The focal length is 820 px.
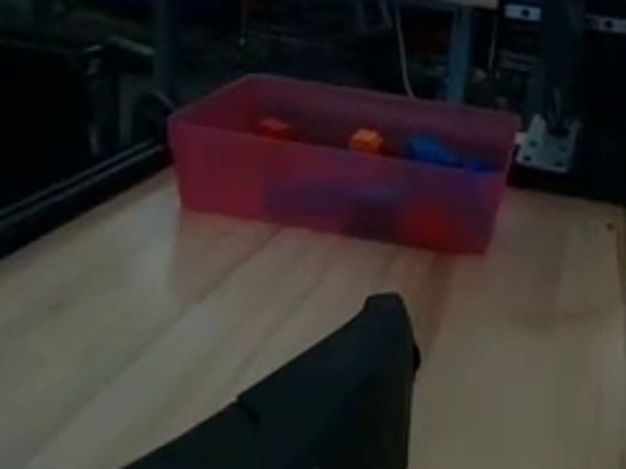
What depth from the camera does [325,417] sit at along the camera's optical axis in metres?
0.074

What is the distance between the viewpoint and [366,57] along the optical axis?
390.1cm

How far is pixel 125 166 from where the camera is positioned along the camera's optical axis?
0.693 metres

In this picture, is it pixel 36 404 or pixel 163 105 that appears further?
pixel 163 105

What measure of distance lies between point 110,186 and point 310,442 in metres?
0.623

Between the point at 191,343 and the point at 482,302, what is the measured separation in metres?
0.182

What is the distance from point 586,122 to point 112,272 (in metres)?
0.424

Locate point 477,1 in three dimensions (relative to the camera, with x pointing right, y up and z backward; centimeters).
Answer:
(57.1, 81.8, -280.4)

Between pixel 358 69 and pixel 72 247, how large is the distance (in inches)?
137.16

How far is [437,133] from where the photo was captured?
74.8 centimetres

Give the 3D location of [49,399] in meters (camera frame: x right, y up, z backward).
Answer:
(-0.120, -0.077, -0.431)

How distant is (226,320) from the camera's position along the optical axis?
1.647 feet

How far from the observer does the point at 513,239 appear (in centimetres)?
62.5

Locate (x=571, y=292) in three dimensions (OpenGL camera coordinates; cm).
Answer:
(17.6, -4.1, -54.5)

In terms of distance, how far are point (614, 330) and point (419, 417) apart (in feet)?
0.528

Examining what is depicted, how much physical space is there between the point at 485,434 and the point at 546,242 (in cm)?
25.7

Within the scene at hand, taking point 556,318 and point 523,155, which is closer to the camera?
point 556,318

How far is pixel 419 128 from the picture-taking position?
0.752 meters

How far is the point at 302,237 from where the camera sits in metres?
0.613

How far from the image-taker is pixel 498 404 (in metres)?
0.425

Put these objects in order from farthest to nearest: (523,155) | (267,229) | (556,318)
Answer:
(523,155) > (267,229) > (556,318)

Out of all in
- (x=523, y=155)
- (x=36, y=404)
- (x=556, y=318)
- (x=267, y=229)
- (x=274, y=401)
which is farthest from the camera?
(x=523, y=155)
